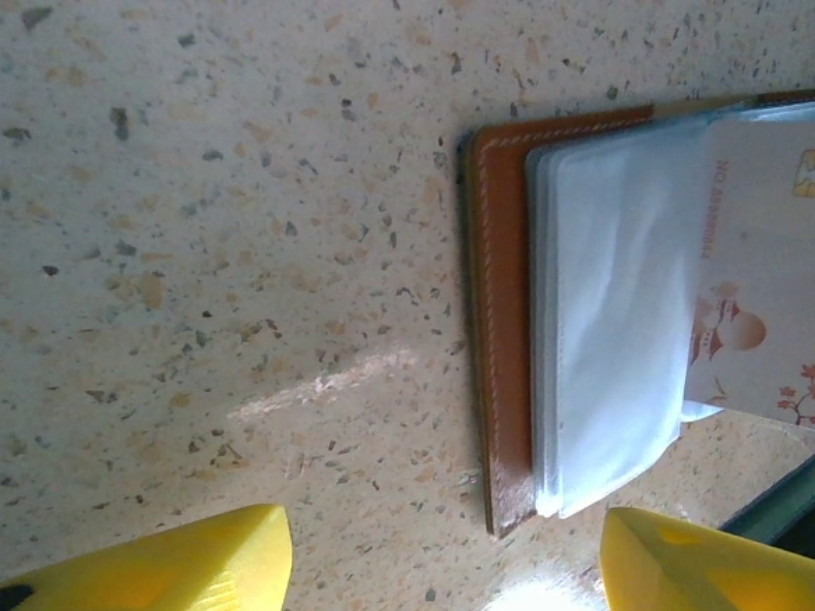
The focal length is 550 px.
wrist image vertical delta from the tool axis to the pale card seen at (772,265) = 1 inch up
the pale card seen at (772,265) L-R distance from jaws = 3 inches right
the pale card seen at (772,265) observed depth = 5 inches
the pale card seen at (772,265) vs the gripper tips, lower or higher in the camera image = higher
